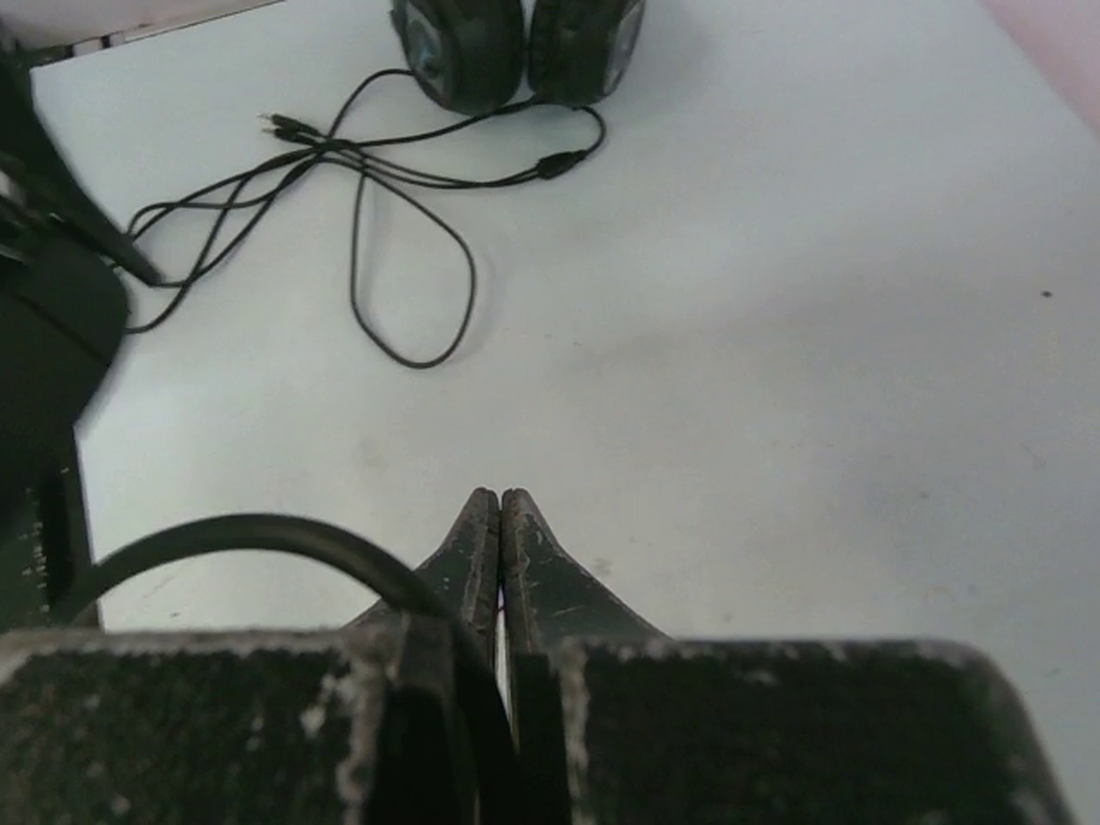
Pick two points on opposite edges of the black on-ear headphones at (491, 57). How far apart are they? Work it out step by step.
True size ≈ 14.8 cm
Edge pixels: (406, 57), (629, 57)
Size in the image = 629 - 406 = 223 px
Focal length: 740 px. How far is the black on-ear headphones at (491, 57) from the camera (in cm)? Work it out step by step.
Distance = focal length * true size / size in the image = 740 * 14.8 / 223 = 49.1 cm
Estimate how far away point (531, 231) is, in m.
0.490
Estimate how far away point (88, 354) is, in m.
0.144
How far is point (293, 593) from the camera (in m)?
0.404
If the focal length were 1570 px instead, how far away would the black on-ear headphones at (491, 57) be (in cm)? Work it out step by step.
Distance = focal length * true size / size in the image = 1570 * 14.8 / 223 = 104.2 cm
